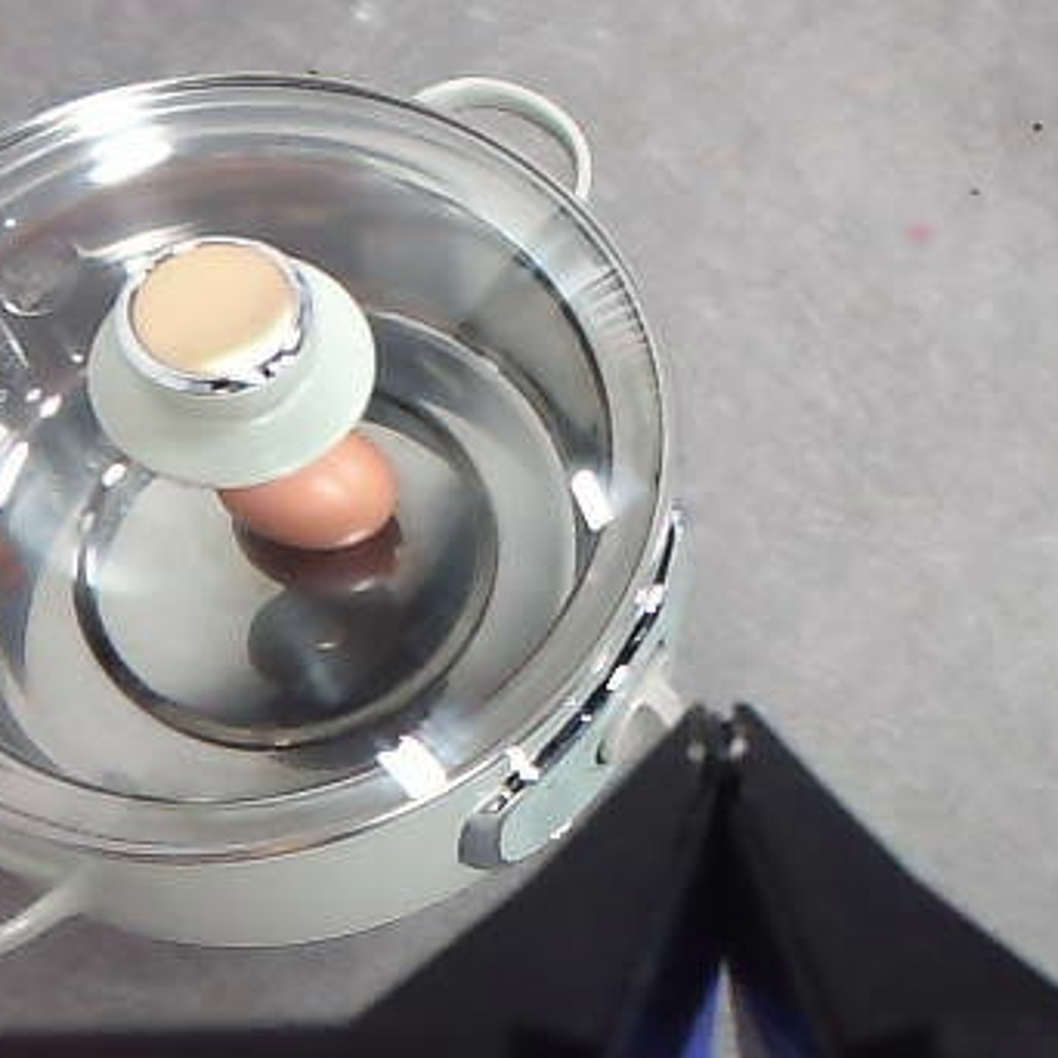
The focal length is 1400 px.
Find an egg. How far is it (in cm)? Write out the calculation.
Position in the image: (326, 493)
Edges: (253, 534), (395, 473)
Apparent size = √((395 - 253)² + (534 - 473)²) = 155 px
Actual size ≈ 4.6 cm
Distance from the camera = focal length · actual size / apparent size = 1400 · 4.6 / 155 = 41.5 cm
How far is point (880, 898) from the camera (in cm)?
9.2
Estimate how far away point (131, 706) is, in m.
0.44
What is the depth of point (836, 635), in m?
0.53
